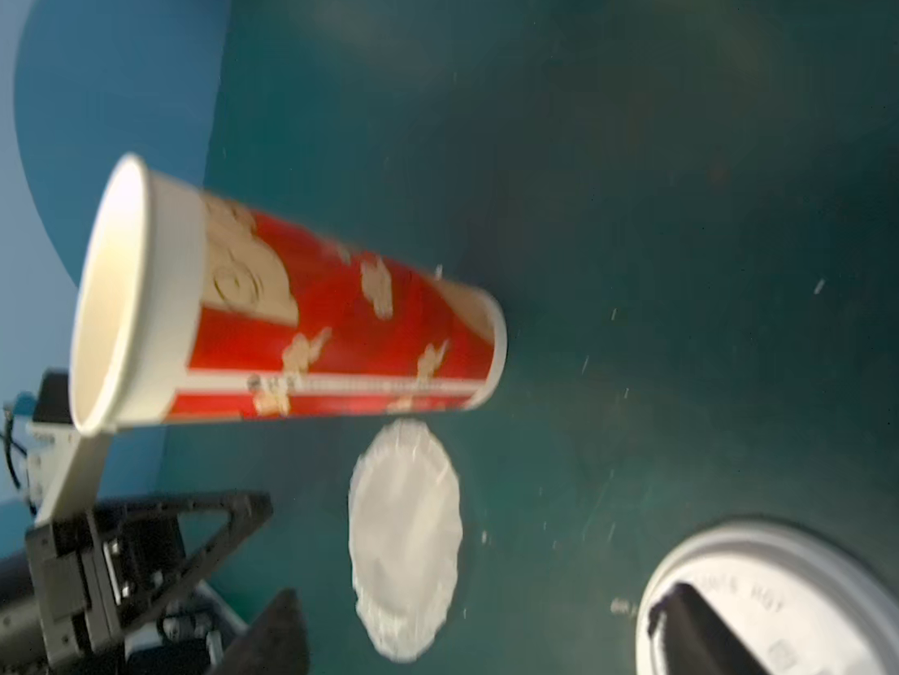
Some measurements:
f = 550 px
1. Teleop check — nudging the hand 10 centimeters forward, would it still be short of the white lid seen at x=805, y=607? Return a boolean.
False
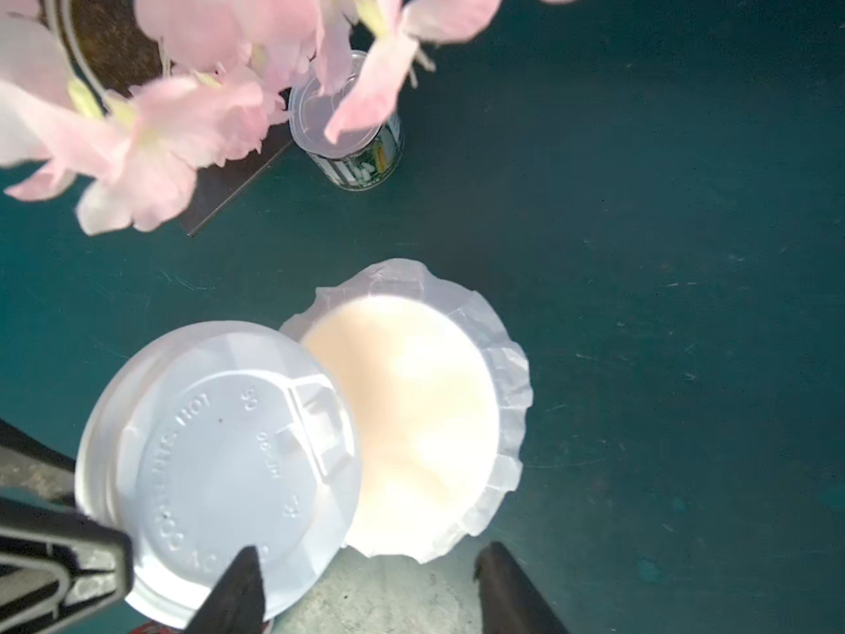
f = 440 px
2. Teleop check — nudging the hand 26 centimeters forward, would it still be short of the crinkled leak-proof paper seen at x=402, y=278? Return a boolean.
False
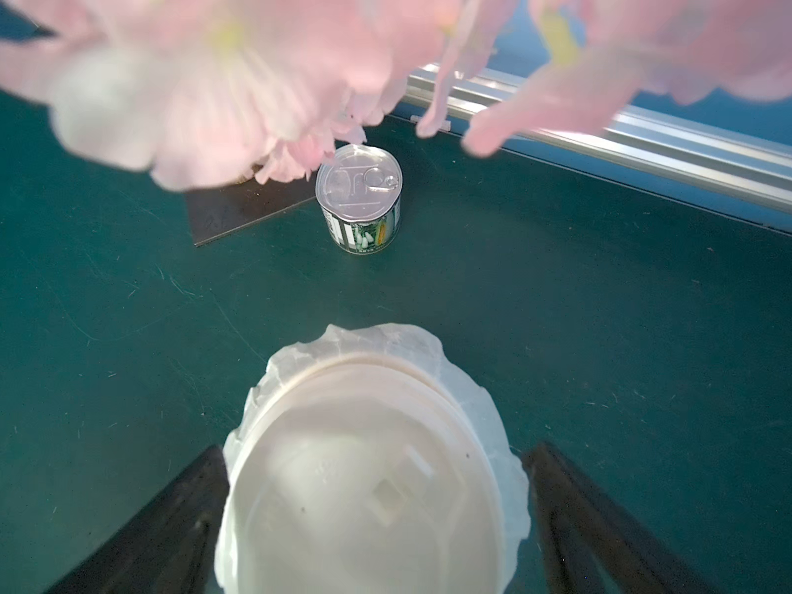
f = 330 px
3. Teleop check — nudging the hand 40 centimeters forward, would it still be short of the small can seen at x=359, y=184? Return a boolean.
False
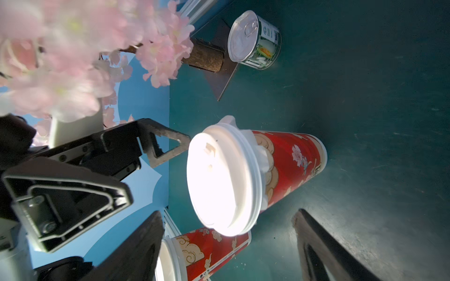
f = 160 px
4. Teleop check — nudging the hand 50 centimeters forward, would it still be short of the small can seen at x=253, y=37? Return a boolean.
False
